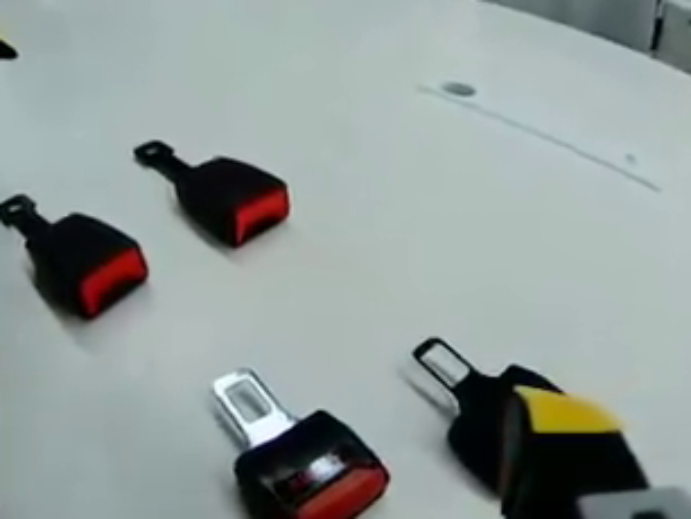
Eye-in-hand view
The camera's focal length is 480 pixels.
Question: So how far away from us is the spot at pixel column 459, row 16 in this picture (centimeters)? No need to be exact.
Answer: around 81 centimeters

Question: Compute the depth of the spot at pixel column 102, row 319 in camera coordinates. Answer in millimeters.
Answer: around 240 millimeters

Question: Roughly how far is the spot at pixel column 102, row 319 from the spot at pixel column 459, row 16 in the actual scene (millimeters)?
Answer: around 836 millimeters

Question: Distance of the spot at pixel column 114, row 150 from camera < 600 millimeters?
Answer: yes

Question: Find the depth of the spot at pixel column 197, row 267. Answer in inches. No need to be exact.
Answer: around 11 inches

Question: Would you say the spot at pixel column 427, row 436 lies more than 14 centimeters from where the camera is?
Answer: yes

